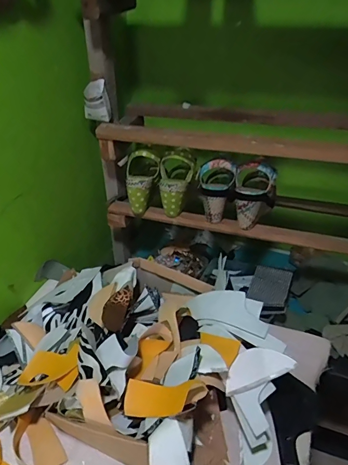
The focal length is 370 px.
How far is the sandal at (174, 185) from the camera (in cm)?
85.9
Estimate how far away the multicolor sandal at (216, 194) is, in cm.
83.0
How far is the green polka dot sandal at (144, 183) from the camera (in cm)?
87.7
